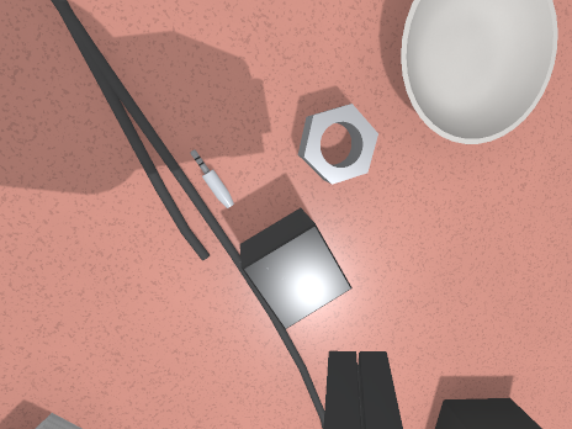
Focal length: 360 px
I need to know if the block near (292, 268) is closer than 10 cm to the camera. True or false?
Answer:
false
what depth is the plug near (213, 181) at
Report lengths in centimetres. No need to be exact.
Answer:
21
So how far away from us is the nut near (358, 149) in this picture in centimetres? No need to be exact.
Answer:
21
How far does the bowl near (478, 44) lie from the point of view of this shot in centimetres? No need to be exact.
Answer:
21
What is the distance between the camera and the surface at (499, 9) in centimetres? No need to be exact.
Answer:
21
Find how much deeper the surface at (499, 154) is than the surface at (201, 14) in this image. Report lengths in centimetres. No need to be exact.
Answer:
4
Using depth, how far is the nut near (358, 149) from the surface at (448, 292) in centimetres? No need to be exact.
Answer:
13
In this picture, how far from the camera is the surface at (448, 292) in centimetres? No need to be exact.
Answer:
25
